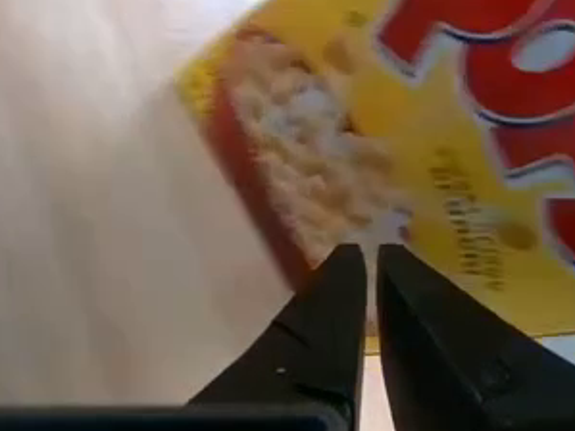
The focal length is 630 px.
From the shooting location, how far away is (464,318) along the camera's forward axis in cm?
7.7

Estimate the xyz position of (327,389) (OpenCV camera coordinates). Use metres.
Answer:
(0.004, 0.017, 0.061)

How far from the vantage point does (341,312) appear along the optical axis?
0.079 metres

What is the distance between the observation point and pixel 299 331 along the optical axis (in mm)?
74

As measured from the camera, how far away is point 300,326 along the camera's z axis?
0.246 ft

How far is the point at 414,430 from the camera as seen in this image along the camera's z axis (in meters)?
0.083

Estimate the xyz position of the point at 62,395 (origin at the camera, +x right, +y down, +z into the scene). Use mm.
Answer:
(-47, 37, 137)

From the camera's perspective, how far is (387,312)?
0.306 feet

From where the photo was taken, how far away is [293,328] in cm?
7.4

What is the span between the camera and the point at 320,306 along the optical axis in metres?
0.081

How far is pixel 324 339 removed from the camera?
72 mm
